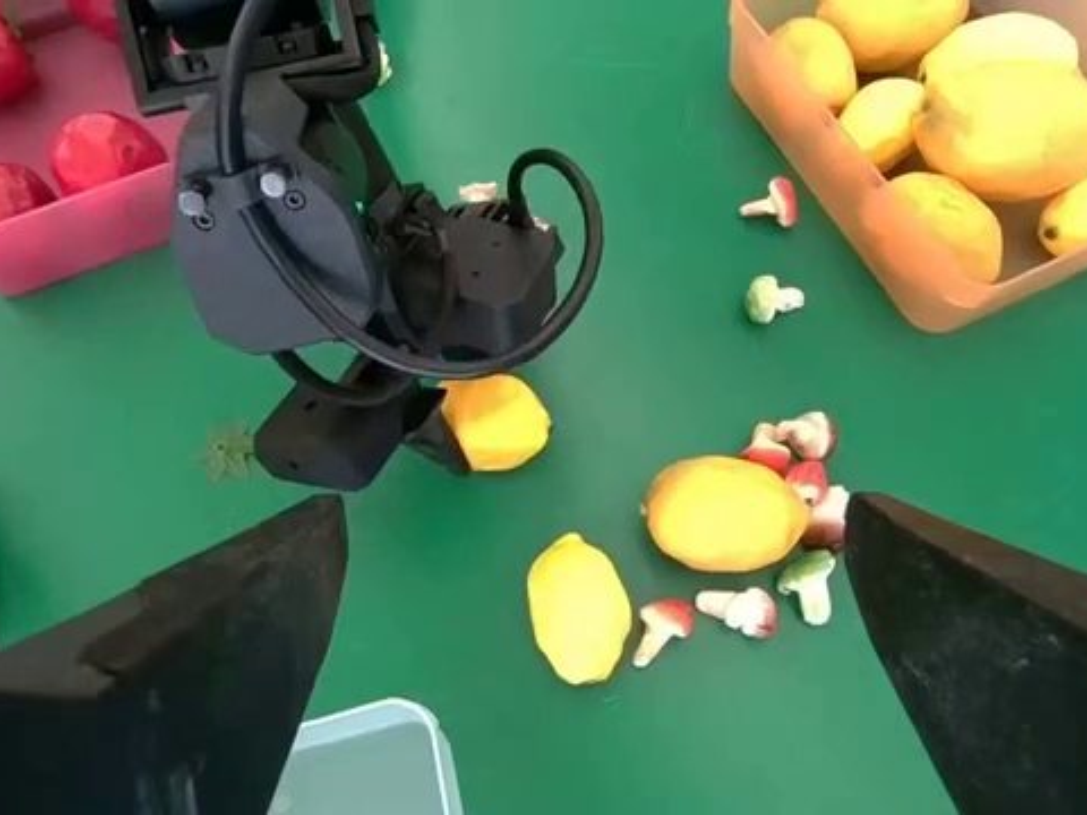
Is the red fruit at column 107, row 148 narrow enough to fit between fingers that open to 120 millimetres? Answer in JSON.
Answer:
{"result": true}
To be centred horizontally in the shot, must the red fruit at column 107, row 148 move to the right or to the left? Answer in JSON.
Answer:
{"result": "right"}
